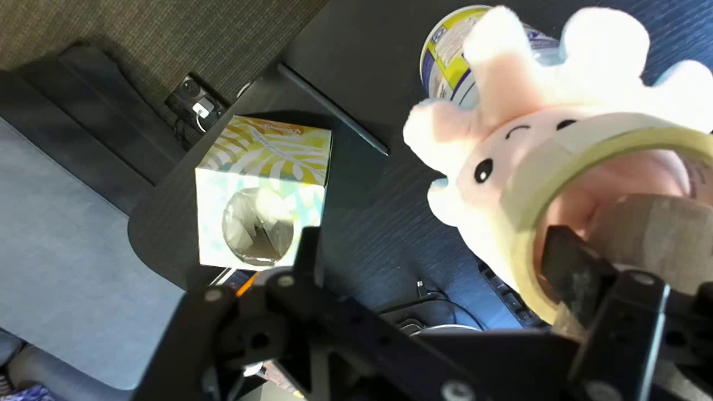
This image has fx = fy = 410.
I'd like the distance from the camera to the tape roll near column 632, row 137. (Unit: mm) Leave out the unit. 136
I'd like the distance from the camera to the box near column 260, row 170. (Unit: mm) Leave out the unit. 368
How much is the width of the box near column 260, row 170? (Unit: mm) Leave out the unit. 113
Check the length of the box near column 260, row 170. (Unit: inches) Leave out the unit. 6.4
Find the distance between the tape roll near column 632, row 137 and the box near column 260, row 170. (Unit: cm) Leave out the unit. 29.3
